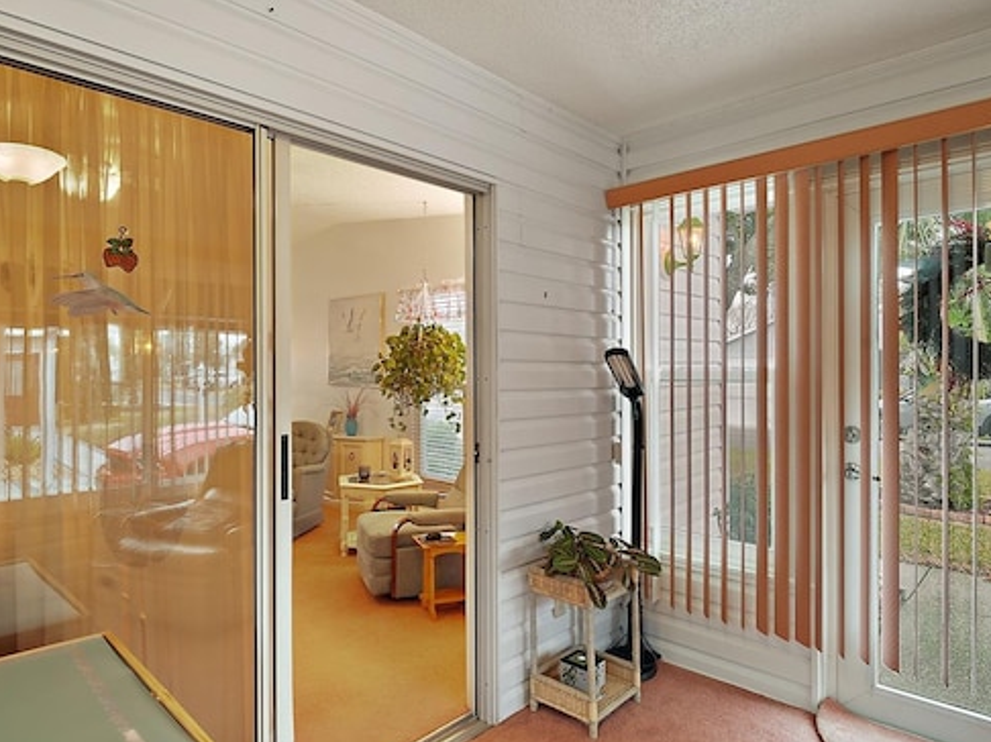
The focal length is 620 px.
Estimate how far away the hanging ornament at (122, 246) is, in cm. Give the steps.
Edge pixels: (125, 226), (125, 272)
Physical size ≈ 12.1 cm
Size in the image = 272 - 226 = 46 px
Distance = focal length × physical size / size in the image = 620 × 12.1 / 46 = 163.1 cm
